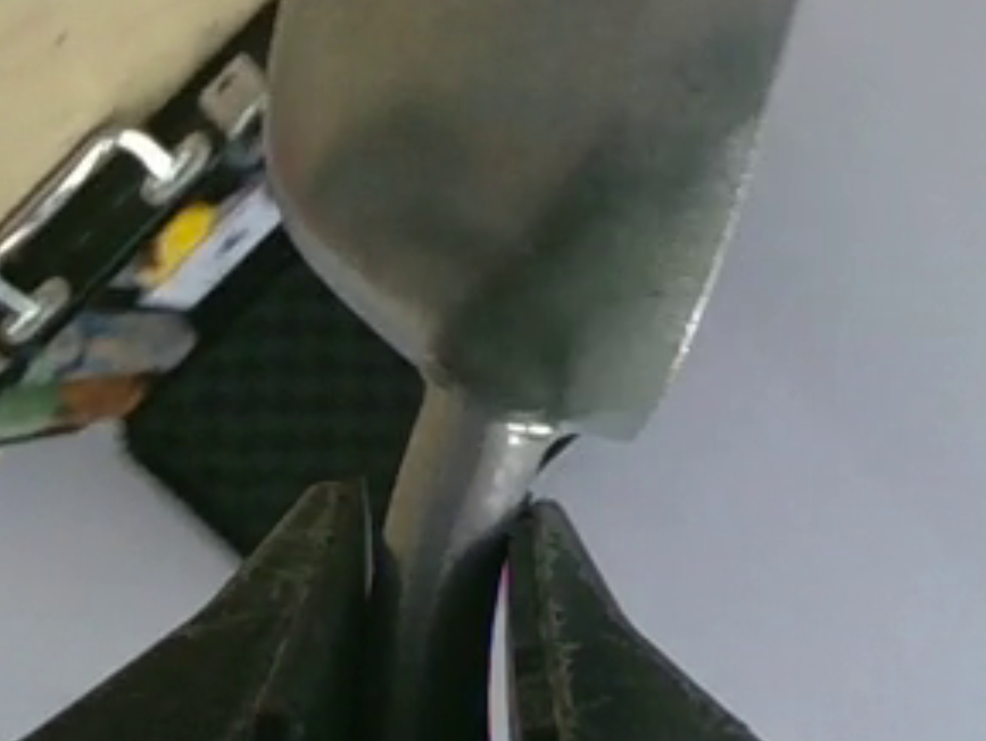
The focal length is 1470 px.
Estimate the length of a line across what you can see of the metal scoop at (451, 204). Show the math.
Actual size: about 3.8 cm
Opposite edges: (276, 156), (710, 276)
Size in pixels = sqrt((710 - 276)^2 + (276 - 156)^2) = 450 px
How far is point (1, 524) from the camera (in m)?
0.94
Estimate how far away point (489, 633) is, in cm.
11.6
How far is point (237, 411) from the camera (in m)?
0.91
